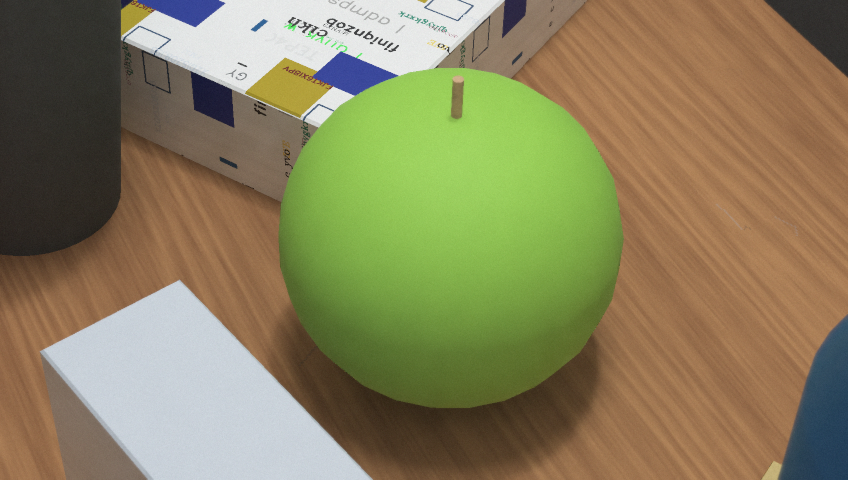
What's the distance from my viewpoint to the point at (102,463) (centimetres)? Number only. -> 34.3
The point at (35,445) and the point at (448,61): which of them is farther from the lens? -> point at (448,61)
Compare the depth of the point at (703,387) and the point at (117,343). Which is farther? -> point at (703,387)
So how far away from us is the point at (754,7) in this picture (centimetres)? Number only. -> 52.0
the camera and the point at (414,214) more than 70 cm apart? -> No
